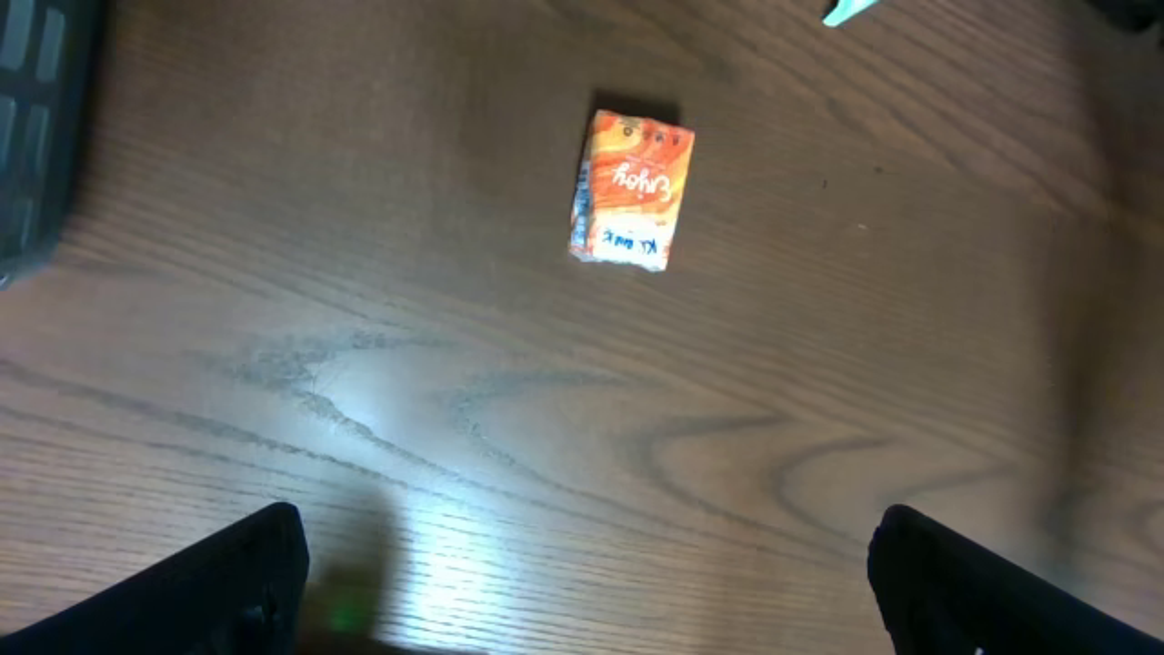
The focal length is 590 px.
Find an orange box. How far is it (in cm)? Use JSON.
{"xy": [637, 157], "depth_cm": 29.8}
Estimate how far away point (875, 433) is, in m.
0.396
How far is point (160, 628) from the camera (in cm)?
6.4
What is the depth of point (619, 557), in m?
0.369
